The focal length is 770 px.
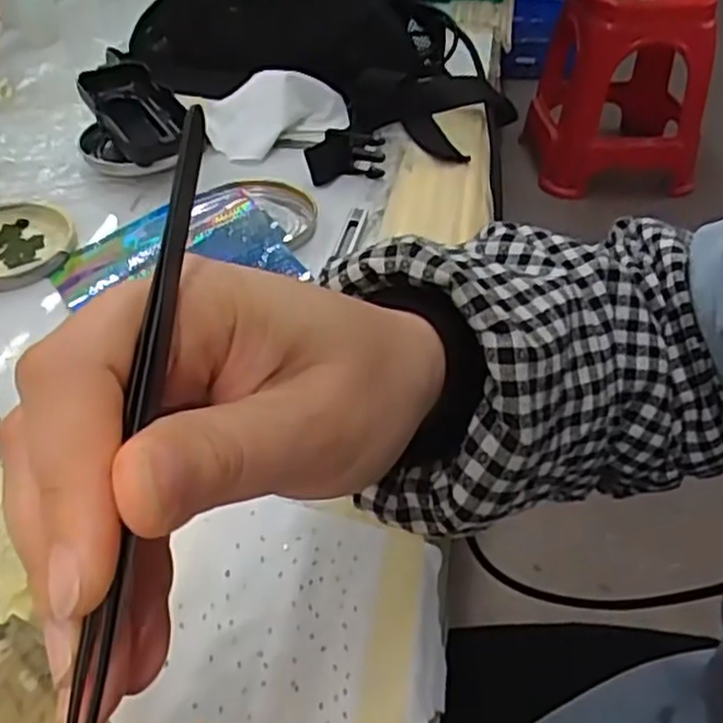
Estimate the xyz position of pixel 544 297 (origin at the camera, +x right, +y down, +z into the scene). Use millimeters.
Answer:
(60, -21, 256)

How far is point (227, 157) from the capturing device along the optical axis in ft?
1.787

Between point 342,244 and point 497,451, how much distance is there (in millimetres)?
261

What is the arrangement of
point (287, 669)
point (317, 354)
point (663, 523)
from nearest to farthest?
point (317, 354), point (287, 669), point (663, 523)

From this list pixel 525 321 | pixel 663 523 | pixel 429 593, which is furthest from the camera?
pixel 663 523

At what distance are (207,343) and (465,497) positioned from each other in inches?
4.46

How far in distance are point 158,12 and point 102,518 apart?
62.3 centimetres

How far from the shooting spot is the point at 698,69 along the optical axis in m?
1.910

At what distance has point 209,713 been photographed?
0.847 ft

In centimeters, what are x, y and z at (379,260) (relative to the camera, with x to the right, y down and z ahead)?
(0.6, -3.3, 24.6)

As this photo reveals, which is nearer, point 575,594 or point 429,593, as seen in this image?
point 429,593

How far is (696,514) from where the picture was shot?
1.382 feet

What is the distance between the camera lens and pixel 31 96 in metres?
0.603

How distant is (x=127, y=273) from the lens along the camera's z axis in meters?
0.423

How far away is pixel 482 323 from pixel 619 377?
0.107m

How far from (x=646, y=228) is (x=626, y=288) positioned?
0.194 ft

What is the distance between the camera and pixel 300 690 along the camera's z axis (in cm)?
26.5

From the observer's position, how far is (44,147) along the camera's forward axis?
55.2 centimetres

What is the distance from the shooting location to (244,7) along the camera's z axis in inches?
25.55

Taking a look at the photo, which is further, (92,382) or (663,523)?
(663,523)

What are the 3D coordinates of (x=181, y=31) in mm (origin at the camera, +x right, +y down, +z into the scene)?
(-160, -294, 667)

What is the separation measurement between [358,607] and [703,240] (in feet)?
0.706

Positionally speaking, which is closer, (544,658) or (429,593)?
(429,593)
